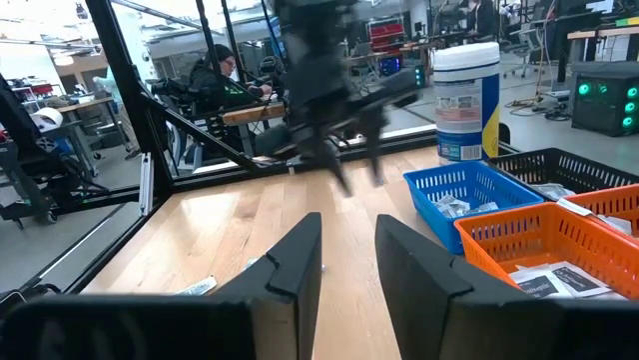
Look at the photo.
Query: Please estimate how far the orange bin located at 533,235 lies ahead of the gripper tips along its pointing axis. No need to be exact.
Result: 223 mm
Query: what sideways move puts the gripper in line with the orange bin located at 533,235? No need to be exact.
Result: right 231 mm
